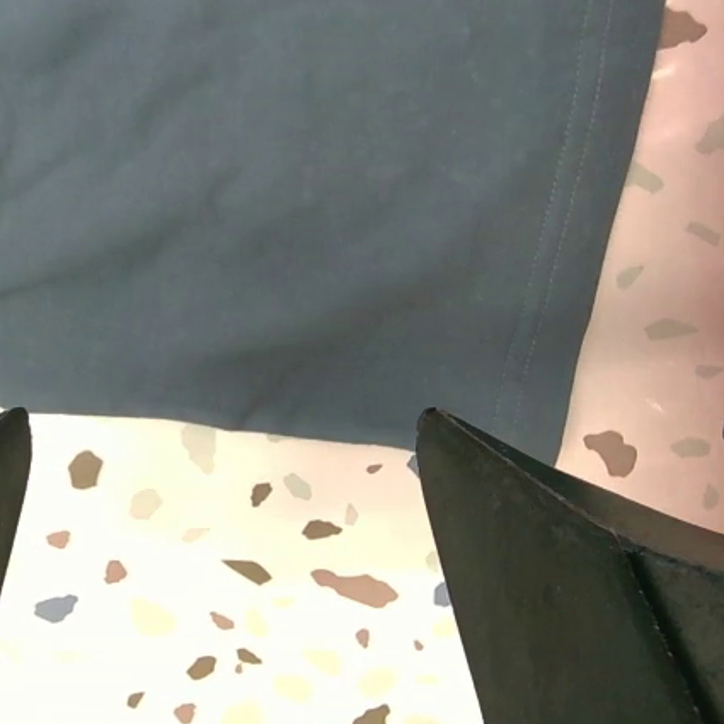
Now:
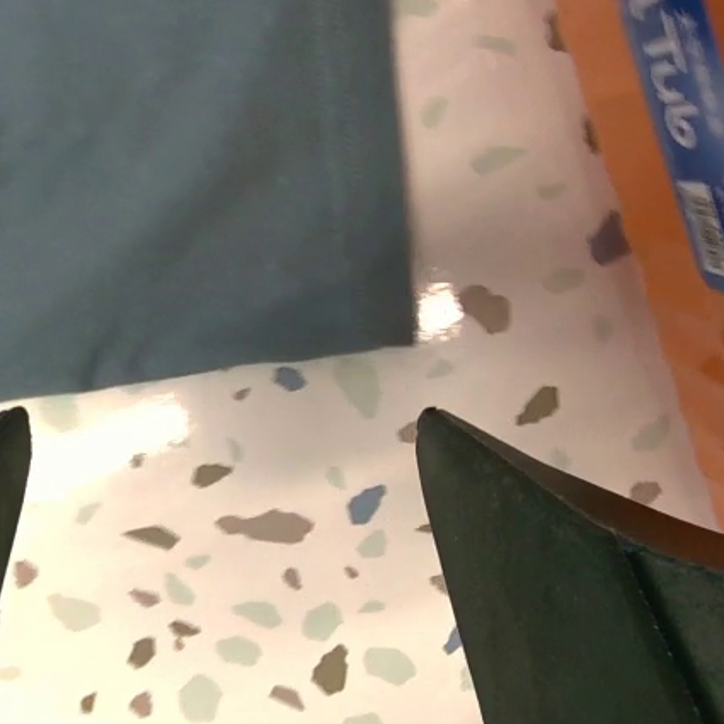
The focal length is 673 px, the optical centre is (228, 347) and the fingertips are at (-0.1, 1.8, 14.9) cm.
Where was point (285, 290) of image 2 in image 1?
[447, 391]
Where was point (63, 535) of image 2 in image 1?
[166, 547]
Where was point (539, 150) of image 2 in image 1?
[708, 333]
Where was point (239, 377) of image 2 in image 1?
[377, 453]
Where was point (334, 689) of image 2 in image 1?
out of view
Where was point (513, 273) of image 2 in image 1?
[649, 430]
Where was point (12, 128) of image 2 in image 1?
[245, 179]
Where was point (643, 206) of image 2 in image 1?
out of view
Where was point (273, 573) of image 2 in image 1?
[347, 629]
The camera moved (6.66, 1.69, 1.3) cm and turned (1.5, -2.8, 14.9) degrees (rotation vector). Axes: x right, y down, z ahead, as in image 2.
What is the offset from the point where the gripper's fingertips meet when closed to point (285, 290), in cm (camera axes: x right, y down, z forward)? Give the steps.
Match in image 1: (447, 391)
Lens distortion: small
With the camera's turn undone = (447, 391) rotated by (-1.5, 2.8, -14.9) degrees = (490, 346)
Shift in x = 490 - 285 = 205 px
Pixels from centre = 490 - 228 = 262 px
Depth = (focal length * move right - pixels from centre * move ahead) / shift = (673 * 6.66 - 262 * 1.3) / 205 = (4482.18 - 340.6) / 205 = 4141.58 / 205 = 20.2 cm
Right of the camera = (x - centre x) * depth / focal length = (285 - 228) * 20.2 / 673 = 1.7 cm
Down from the camera = (y - centre y) * depth / focal length = (290 - 347) * 20.2 / 673 = -1.7 cm
Offset = (right, down, depth) - fingertips = (1.7, -1.7, 20.2) - (-0.1, 1.8, 14.9) = (1.8, -3.5, 5.3) cm
Would the fingertips close on that exact spot? no
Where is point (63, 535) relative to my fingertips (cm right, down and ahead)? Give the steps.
Match in image 1: (166, 547)
Lens distortion: small
With the camera's turn undone = (166, 547) rotated by (-1.5, 2.8, -14.9) degrees = (254, 571)
Shift in x = 254 - 63 = 191 px
Pixels from centre = 254 - 228 = 26 px
Depth = (focal length * move right - pixels from centre * move ahead) / shift = (673 * 6.66 - 26 * 1.3) / 191 = (4482.18 - 33.8) / 191 = 4448.38 / 191 = 23.3 cm
Right of the camera = (x - centre x) * depth / focal length = (63 - 228) * 23.3 / 673 = -5.7 cm
Down from the camera = (y - centre y) * depth / focal length = (535 - 347) * 23.3 / 673 = 6.5 cm
Offset = (right, down, depth) - fingertips = (-5.7, 6.5, 23.3) - (-0.1, 1.8, 14.9) = (-5.6, 4.7, 8.4) cm
Would the fingertips close on that exact spot? no
